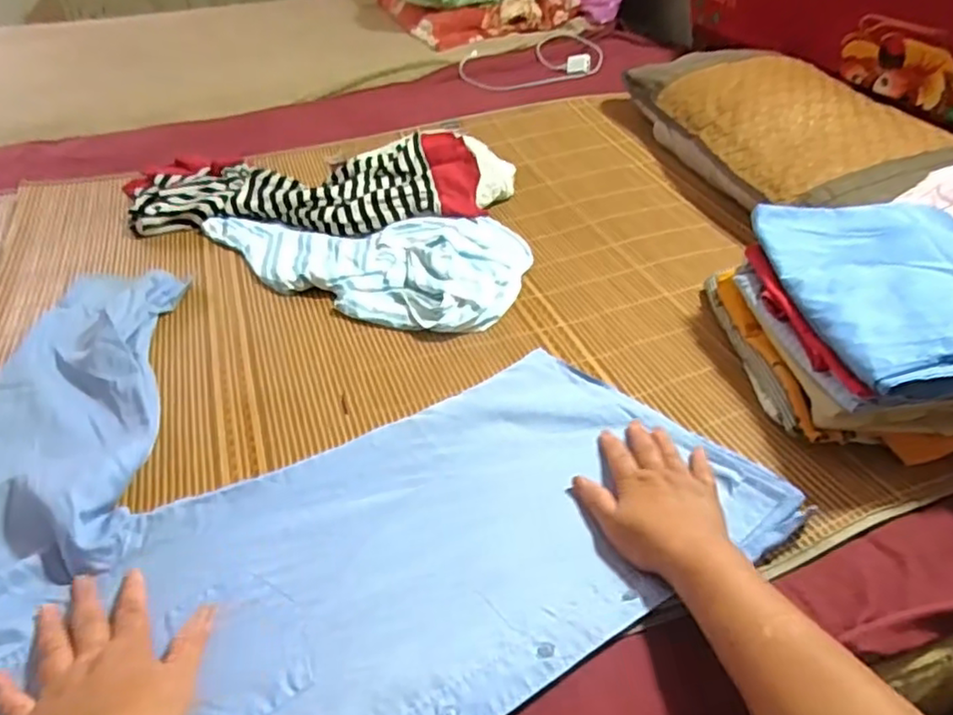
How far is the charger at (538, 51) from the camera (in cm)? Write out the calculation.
Edges: (459, 77), (602, 49)
Real span ≈ 32.2 cm
Span in pixels = √((602 - 459)² + (77 - 49)²) = 146 px
Focal length ≈ 660 px
Distance from the camera = focal length · real span / span in pixels = 660 · 32.2 / 146 = 145.6 cm
